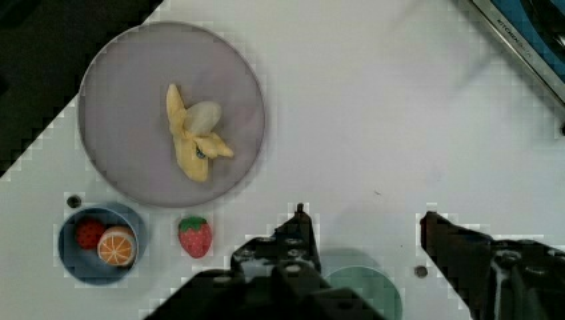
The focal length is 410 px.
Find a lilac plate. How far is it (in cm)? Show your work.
Pixel: (120, 100)
Opposite edges: (171, 23), (171, 207)
Size in pixels = 207 − 23 = 184 px
True size ≈ 23.5 cm
Depth = focal length × true size / size in pixels = 410 × 23.5 / 184 = 52.4 cm
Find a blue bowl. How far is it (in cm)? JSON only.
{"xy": [80, 266], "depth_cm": 50.0}
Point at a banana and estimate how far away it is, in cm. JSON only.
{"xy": [193, 142], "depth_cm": 50.3}
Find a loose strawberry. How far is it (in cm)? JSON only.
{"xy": [196, 236], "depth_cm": 51.0}
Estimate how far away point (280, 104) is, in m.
0.533
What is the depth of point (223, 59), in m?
0.534
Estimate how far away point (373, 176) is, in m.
0.532
